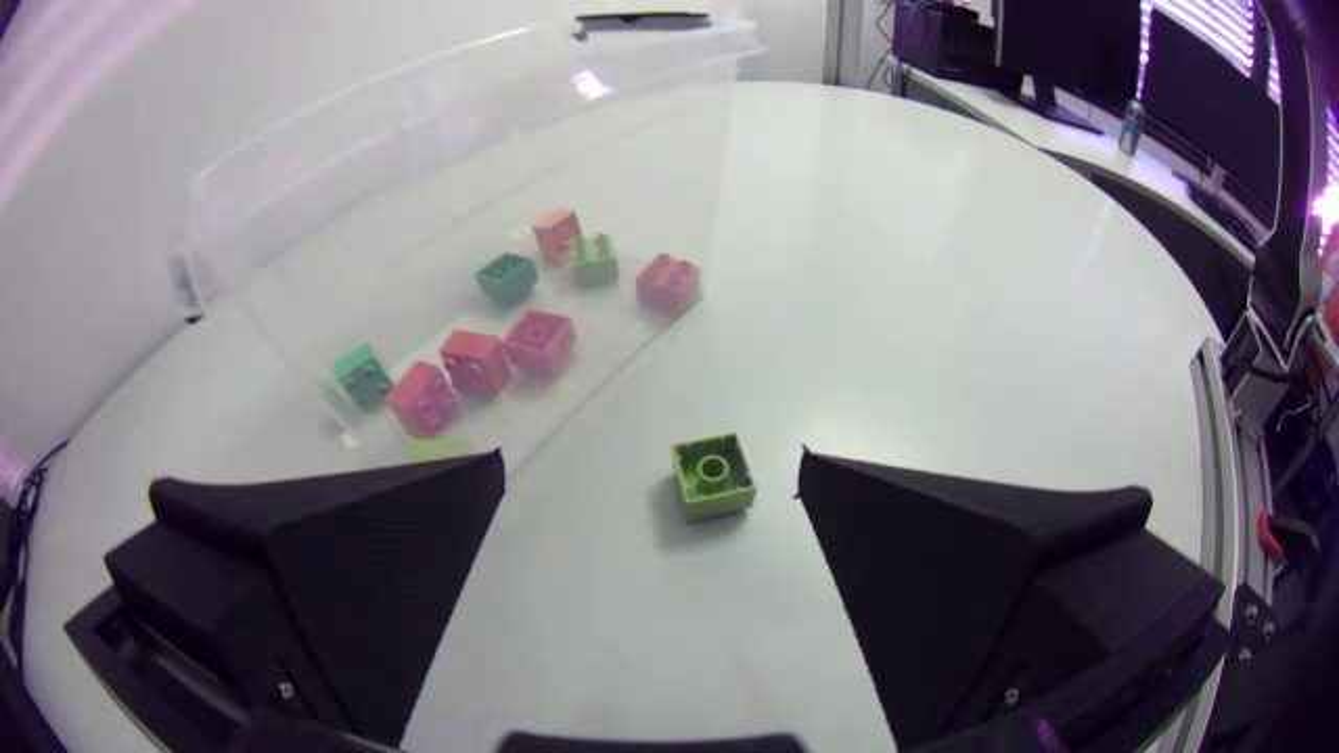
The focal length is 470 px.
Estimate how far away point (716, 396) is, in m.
0.261
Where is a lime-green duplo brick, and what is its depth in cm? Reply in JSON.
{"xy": [714, 473], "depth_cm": 21.1}
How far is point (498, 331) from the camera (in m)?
0.179
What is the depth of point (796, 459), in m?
0.227
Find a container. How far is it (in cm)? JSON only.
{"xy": [373, 222], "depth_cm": 10.6}
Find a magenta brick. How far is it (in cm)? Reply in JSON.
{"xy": [540, 337], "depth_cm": 20.4}
